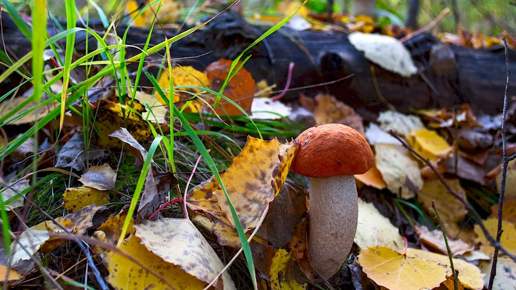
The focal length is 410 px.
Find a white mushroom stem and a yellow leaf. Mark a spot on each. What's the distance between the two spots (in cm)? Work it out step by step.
White mushroom stem: at (332, 222), depth ≈ 30.8 cm
Yellow leaf: at (246, 183), depth ≈ 29.0 cm
Gap in the image plane ≈ 7.0 cm
Depth gap = 30.8 − 29.0 = 1.8 cm
Total distance = √(gap in the image plane² + depth gap²) = √(7.0² + 1.8²) = 7.2 cm
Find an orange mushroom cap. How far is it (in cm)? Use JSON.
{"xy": [332, 152], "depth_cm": 28.1}
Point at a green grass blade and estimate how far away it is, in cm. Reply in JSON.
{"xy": [139, 187], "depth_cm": 23.0}
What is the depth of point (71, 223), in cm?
26.9
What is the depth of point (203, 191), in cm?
30.1
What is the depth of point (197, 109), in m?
0.40
